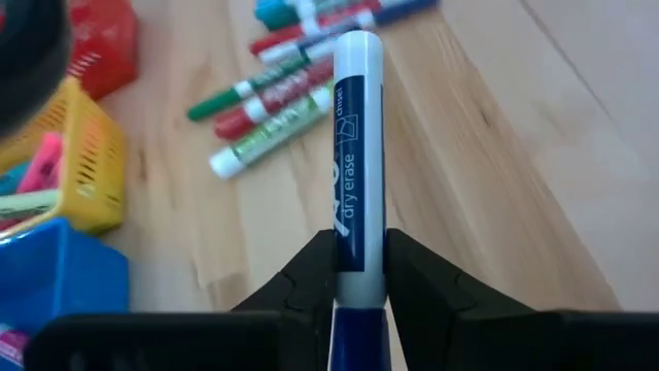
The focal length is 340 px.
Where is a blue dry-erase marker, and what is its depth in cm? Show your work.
Position in the image: (356, 164)
Edge pixels: (334, 200), (384, 200)
Size in pixels = 384 − 334 = 50 px
Physical size ≈ 1.6 cm
Distance from the camera = focal length × physical size / size in pixels = 340 × 1.6 / 50 = 10.9 cm
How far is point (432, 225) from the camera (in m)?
0.18
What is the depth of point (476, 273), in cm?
16.7
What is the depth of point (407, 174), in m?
0.20
